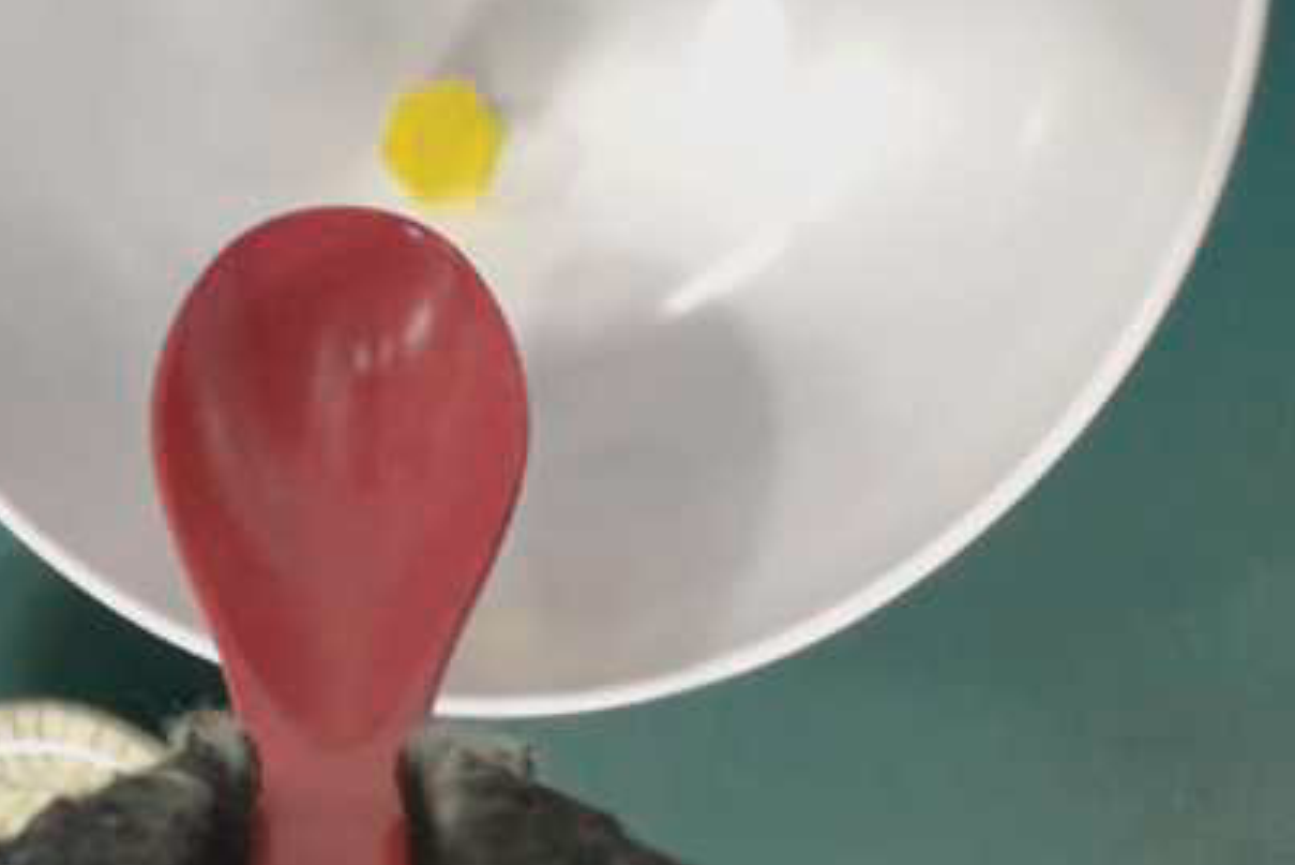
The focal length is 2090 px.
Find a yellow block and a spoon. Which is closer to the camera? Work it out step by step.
Yellow block: pixel (438, 133), depth ≈ 24.6 cm
Spoon: pixel (335, 532), depth ≈ 16.7 cm
Depths: 16.7 < 24.6
Closer: spoon
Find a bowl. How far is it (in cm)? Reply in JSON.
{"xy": [952, 467], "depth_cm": 20.9}
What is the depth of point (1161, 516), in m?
0.26
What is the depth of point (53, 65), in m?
0.24
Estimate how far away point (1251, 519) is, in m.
0.26
